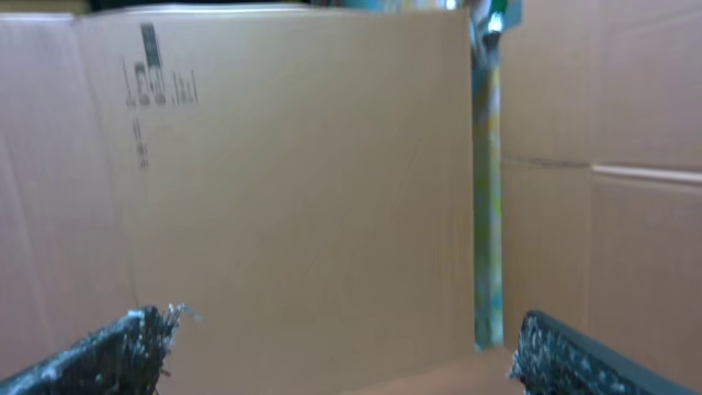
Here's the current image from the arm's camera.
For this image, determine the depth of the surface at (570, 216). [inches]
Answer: Estimated at 24.0 in.
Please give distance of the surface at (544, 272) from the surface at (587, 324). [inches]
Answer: Estimated: 4.4 in.
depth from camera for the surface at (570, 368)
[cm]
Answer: The camera is 7.5 cm from the surface at (570, 368).
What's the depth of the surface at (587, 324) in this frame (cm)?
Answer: Depth: 61.5 cm.
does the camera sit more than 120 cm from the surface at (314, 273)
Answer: Nope.
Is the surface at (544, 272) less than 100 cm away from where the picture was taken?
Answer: Yep.
